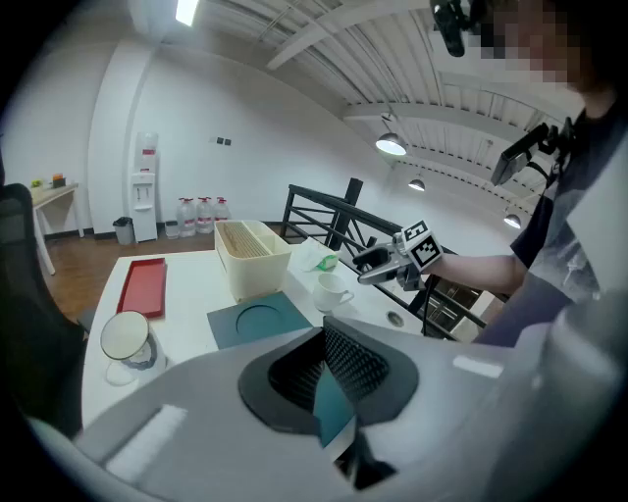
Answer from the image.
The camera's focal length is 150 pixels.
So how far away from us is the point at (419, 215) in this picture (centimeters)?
387.6

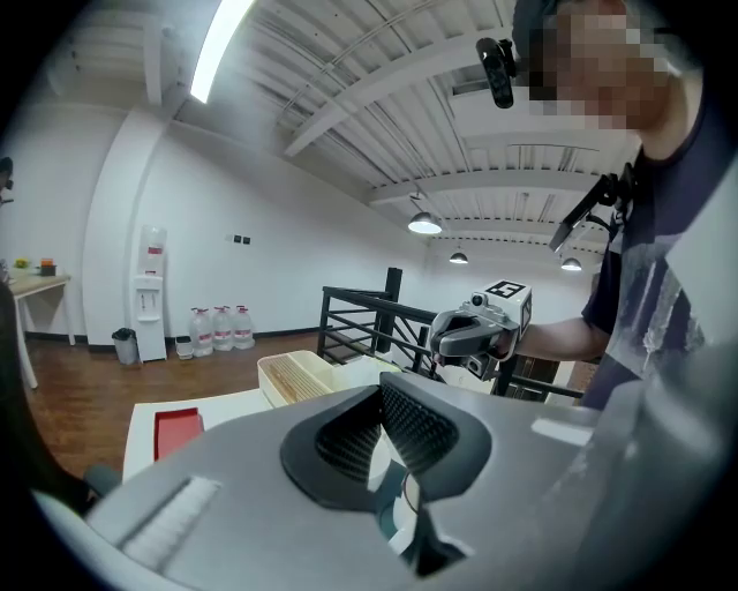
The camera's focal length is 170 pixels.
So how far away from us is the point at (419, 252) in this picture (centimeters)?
480.7

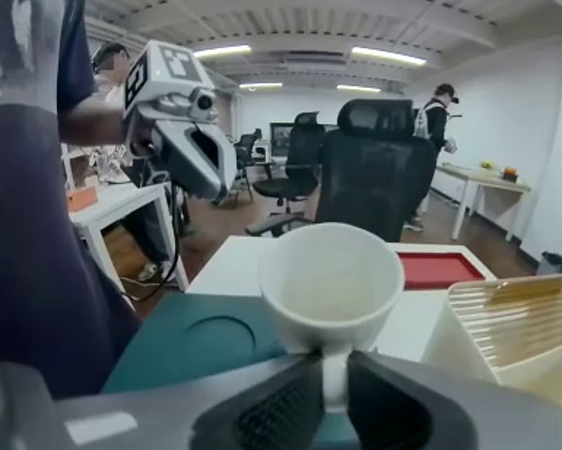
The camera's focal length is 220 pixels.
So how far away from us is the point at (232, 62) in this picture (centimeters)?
454.5

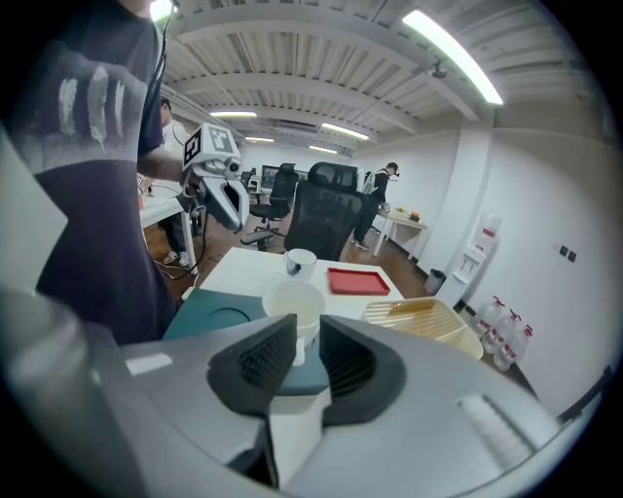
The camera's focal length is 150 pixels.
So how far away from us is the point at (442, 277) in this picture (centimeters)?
158.3

